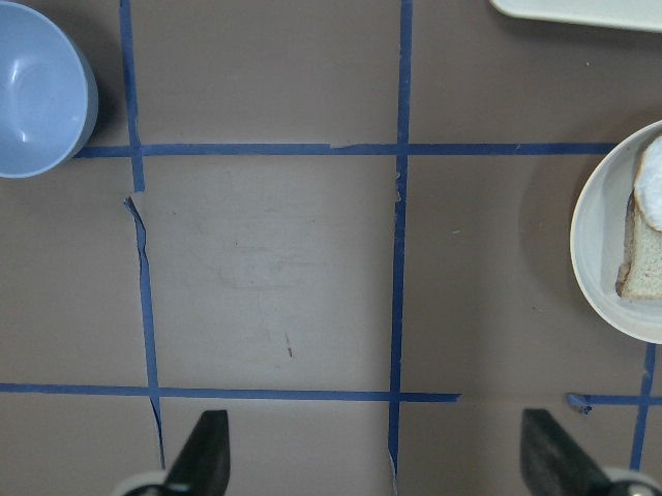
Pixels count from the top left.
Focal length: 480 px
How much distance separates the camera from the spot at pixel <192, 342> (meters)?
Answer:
0.468
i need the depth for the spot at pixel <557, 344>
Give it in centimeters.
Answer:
45.4
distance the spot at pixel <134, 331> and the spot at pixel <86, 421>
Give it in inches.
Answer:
4.5
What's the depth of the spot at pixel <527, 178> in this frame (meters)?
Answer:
0.425
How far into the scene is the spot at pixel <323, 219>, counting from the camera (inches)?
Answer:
17.3
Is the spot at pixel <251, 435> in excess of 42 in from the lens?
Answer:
no
